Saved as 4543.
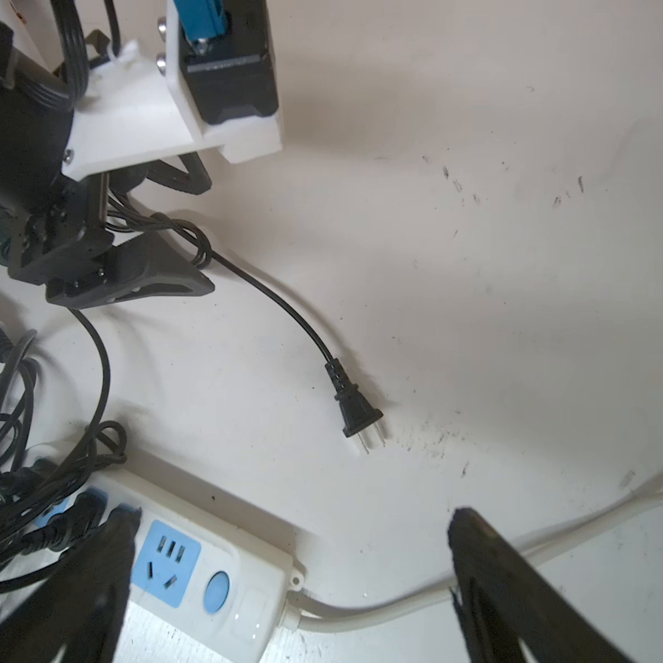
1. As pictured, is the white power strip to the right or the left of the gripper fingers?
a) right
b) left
b
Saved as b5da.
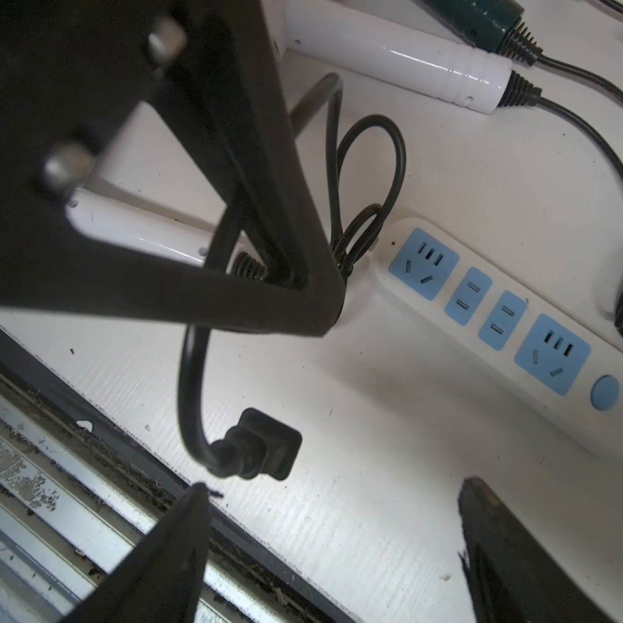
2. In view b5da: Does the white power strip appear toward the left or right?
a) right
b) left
a
